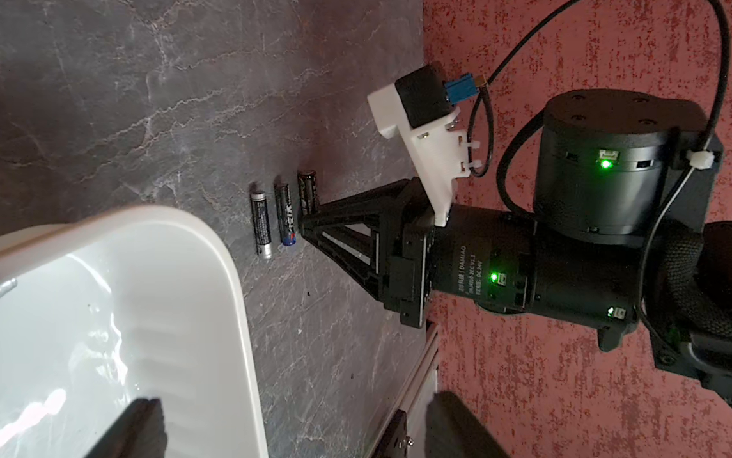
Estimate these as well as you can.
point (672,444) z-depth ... 28.2in
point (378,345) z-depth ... 20.6in
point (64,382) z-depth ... 6.4in
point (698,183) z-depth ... 9.2in
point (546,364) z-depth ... 29.6in
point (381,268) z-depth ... 11.6in
